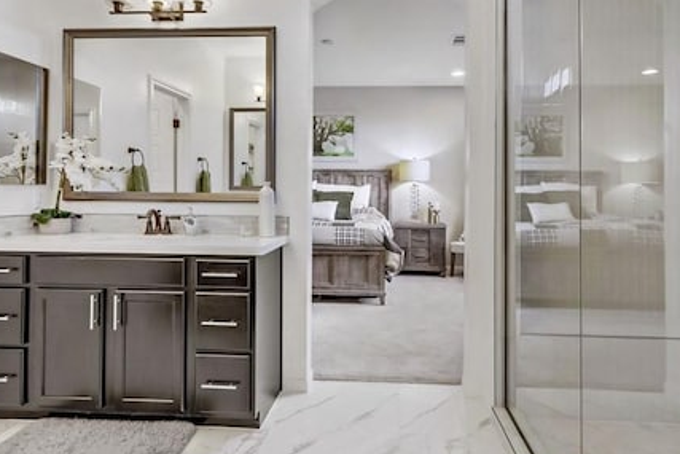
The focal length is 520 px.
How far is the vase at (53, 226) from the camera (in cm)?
298.6
